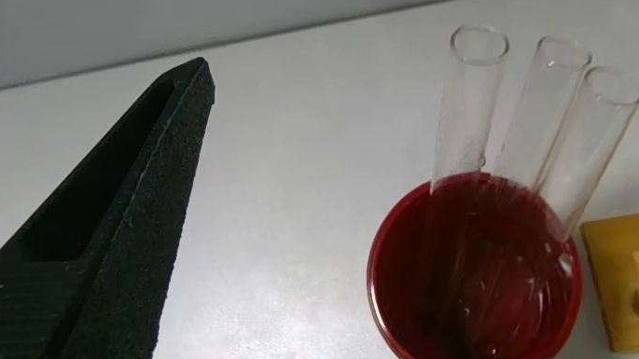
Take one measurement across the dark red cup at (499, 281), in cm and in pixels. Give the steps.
Real size ~ 8.1 cm
Edges: (368, 281), (581, 281)
Size in the image = 581 - 368 = 213 px
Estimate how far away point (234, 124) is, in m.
0.385
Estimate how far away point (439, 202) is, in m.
0.256
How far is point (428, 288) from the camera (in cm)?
28.3
